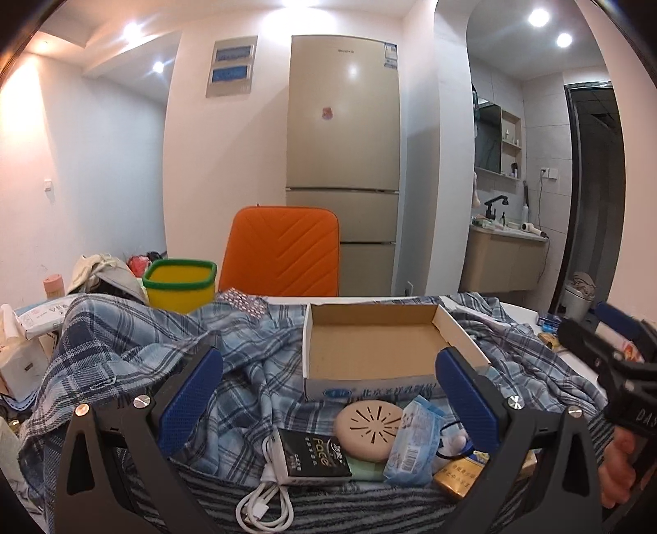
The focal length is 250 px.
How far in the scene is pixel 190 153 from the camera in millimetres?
1376

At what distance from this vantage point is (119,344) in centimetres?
13.9

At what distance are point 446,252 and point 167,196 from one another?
6.049ft

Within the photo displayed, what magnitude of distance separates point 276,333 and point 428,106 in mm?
1464

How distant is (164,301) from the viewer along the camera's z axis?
36.3cm

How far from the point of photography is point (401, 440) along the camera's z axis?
0.560 feet

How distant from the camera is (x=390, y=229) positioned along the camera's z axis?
1159mm

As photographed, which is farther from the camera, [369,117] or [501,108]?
[501,108]

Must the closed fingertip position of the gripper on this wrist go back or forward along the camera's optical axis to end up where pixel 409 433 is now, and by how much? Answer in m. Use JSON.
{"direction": "forward", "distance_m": 0.042}

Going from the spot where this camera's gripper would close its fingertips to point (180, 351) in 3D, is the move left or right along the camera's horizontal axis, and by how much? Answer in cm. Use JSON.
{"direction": "left", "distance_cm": 11.9}

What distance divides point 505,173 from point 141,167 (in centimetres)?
391.9

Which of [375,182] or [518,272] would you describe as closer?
[375,182]

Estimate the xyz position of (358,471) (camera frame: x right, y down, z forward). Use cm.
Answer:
(2.8, 17.6, 17.3)

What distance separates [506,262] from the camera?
4.426 feet

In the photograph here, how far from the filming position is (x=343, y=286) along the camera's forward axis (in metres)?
1.233

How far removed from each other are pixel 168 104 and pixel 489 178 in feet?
8.114

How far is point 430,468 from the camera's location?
0.496ft

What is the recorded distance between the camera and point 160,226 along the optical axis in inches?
114.98

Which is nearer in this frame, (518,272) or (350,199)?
(350,199)

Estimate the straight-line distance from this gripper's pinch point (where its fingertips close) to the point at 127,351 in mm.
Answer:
153

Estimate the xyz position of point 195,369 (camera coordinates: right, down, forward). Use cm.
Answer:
(-5.1, 3.7, 8.3)

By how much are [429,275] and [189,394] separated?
55.75 inches

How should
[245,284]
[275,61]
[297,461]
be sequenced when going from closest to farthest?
[297,461], [245,284], [275,61]

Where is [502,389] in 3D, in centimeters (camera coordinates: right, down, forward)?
(23.1, 15.2, 24.8)

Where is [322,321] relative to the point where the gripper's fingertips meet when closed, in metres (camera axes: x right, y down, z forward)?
(-0.009, 0.047, 0.299)

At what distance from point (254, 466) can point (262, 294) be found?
0.600 metres

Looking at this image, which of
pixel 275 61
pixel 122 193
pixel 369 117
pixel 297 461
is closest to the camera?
pixel 297 461
